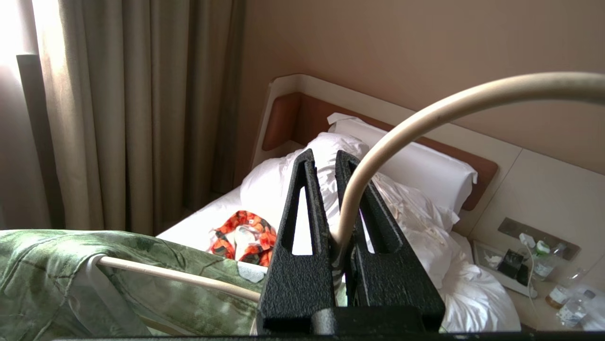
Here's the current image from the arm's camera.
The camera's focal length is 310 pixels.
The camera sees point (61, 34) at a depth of 118.0 centimeters.
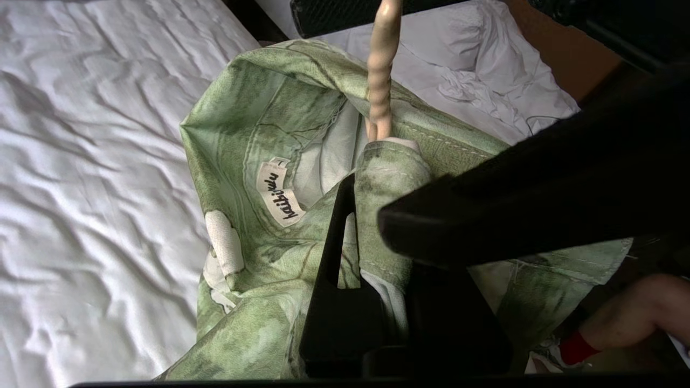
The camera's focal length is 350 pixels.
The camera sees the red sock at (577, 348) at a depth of 114.0 centimeters.
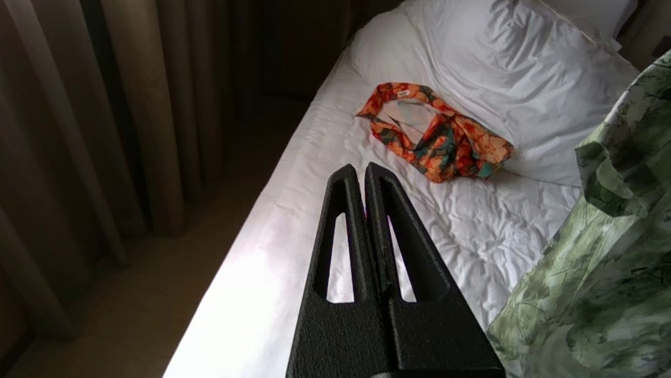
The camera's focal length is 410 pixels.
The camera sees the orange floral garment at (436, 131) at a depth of 112.2 centimeters.
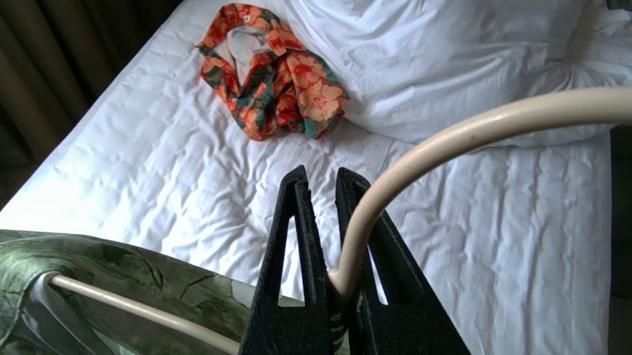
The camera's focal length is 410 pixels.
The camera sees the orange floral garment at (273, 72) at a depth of 88.4 centimeters.
